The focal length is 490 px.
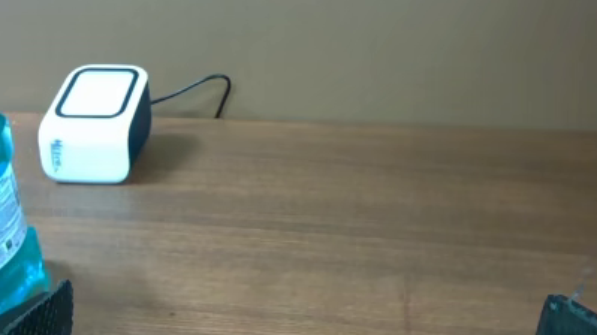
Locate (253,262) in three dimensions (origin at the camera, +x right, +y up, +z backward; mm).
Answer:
(-35, -75, -390)

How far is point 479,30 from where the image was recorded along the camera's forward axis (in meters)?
0.57

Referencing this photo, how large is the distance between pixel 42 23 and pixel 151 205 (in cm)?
31.6

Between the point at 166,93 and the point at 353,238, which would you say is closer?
the point at 353,238

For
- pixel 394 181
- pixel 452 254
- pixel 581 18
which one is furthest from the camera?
pixel 581 18

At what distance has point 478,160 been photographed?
1.780ft

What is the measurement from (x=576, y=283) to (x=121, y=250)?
0.36 m

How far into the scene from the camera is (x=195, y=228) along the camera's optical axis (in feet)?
1.41

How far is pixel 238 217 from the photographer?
44.3 cm

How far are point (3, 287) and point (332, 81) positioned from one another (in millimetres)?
418

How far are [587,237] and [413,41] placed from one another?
0.29m

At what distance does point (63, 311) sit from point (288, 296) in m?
0.27

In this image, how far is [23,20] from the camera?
0.60 metres

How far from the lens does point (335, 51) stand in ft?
1.95

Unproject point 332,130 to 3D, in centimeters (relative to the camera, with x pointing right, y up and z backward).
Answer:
(4.3, 4.6, -60.7)

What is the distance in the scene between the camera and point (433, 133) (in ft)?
1.99

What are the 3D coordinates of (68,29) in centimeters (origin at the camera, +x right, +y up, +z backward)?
(-28.9, 17.4, -60.1)

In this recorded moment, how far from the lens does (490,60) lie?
23.06 inches

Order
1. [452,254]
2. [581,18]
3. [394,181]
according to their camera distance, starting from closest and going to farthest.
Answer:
[452,254] < [394,181] < [581,18]

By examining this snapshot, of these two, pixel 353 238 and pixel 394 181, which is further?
pixel 394 181

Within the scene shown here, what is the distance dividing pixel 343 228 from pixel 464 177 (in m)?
0.16

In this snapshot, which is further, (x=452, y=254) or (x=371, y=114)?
(x=371, y=114)

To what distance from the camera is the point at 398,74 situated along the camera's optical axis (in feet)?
1.98
